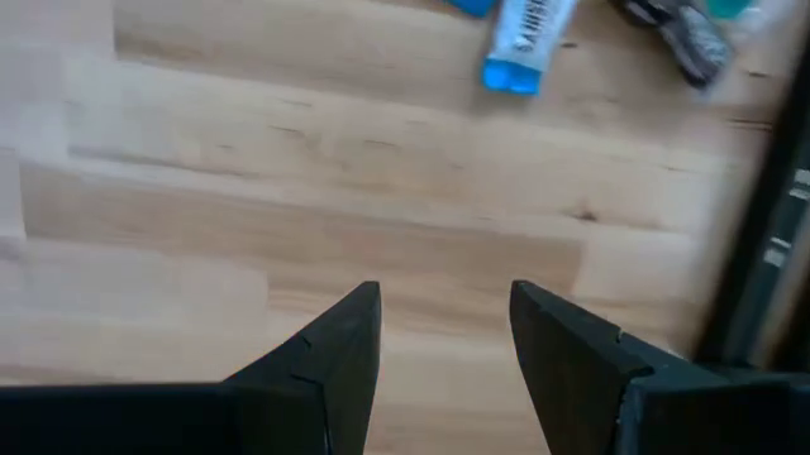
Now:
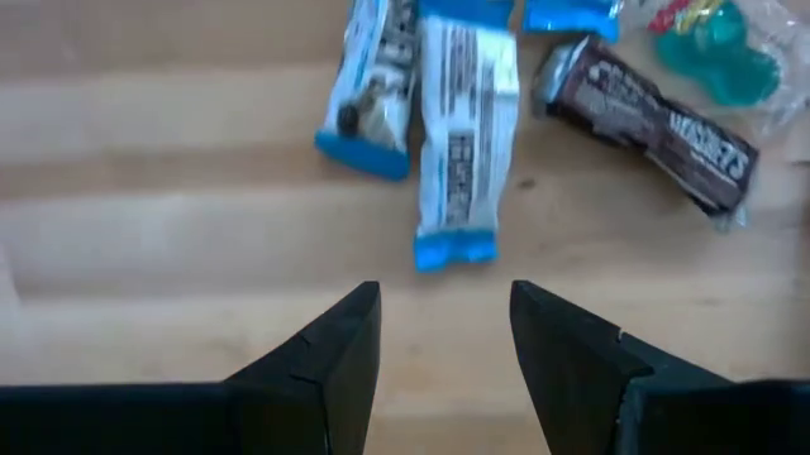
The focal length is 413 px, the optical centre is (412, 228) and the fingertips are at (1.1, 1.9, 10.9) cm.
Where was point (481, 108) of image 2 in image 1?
out of view
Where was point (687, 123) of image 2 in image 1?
[693, 13]
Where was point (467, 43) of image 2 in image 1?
out of view
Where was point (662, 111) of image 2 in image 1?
[679, 0]
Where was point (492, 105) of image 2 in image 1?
out of view
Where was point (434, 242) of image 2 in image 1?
[499, 66]
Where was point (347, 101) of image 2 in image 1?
out of view
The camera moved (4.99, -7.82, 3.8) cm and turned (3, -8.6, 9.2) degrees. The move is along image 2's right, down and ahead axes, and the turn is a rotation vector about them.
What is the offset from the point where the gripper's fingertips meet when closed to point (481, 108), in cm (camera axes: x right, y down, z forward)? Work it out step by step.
Same point in image 1: out of view, so can't triangulate
Depth ≈ 13.5 cm
Right of the camera = (x - centre x) · depth / focal length = (481 - 412) · 13.5 / 413 = 2.3 cm
Down from the camera = (y - centre y) · depth / focal length = (108 - 228) · 13.5 / 413 = -3.9 cm
Offset = (right, down, depth) - fingertips = (2.3, -3.9, 13.5) - (1.1, 1.9, 10.9) = (1.2, -5.8, 2.6) cm
Between the fingers? no
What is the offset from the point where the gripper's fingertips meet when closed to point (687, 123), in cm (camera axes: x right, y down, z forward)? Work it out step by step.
Same point in image 1: (693, 13)
Lens distortion: small
With the camera's turn undone = (693, 13) rotated by (-3, 8.6, -9.2) degrees = (742, -34)
Shift in y = -34 - 123 = -157 px
Pixels from centre = -34 - 228 = -262 px
Depth = (focal length · move down - pixels from centre · move ahead) / shift = (413 · (-7.82) - (-262) · 3.8) / (-157) = (-3229.66 - (-995.6)) / (-157) = -2234.06 / (-157) = 14.2 cm
Right of the camera ≈ 9.6 cm
Down from the camera ≈ -3.7 cm
Offset = (right, down, depth) - fingertips = (9.6, -3.7, 14.2) - (1.1, 1.9, 10.9) = (8.5, -5.6, 3.3) cm
Between the fingers? no
